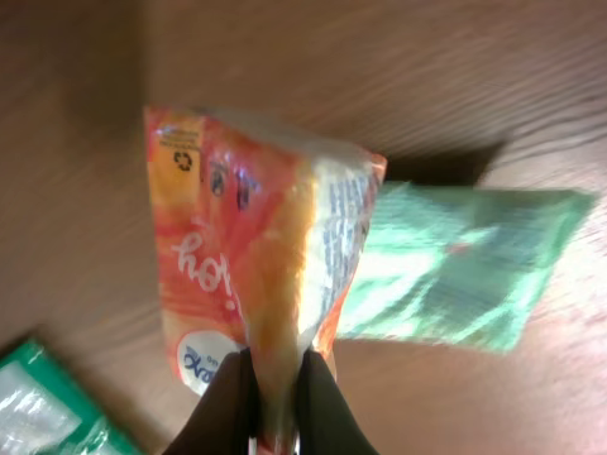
Comparing how far the surface at (404, 278) and the surface at (20, 400) are from the camera, the nearer is the surface at (404, 278).
Along the camera's viewing axis, the surface at (535, 180) is 7.4in out.
Of the two, the surface at (323, 63) and the surface at (514, 378), the farther is the surface at (514, 378).
Measured point to point, the surface at (323, 63) and the surface at (438, 84) are 1.9in apart.
The photo places the surface at (354, 406) at a depth of 9.9in.
